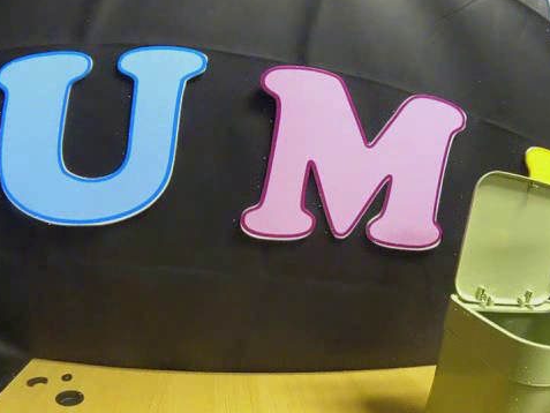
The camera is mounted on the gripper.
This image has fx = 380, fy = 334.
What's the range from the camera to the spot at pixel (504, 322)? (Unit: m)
0.433 meters

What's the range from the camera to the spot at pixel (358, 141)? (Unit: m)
0.552 meters

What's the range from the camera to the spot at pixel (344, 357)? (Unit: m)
0.616 meters

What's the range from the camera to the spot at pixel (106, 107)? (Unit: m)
0.475 meters

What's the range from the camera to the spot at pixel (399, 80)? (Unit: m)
0.550 meters

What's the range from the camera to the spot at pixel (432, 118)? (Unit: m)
0.559 meters

